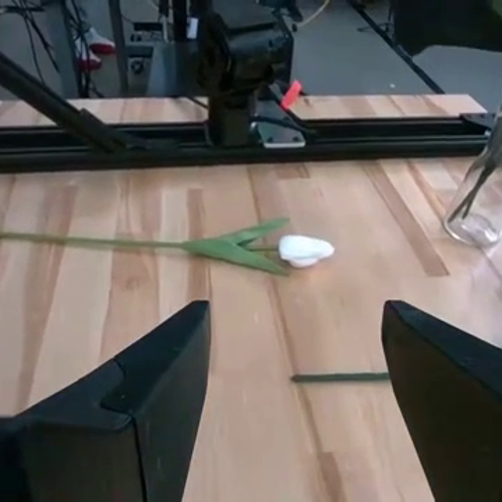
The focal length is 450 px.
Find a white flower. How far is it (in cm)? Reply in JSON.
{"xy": [303, 250], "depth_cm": 39.9}
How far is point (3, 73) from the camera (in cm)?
43.5
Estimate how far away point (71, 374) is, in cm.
32.0
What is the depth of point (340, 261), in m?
0.424
